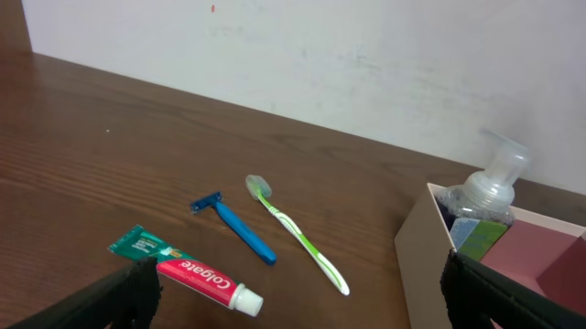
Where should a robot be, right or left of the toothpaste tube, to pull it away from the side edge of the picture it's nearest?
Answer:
right
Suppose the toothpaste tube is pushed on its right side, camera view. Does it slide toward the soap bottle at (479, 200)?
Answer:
no
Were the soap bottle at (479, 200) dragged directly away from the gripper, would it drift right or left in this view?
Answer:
right
